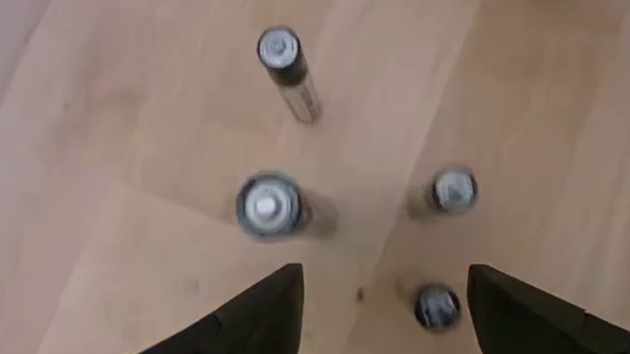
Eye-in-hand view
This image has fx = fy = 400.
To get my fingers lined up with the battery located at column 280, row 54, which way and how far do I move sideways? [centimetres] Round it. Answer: left: 3cm
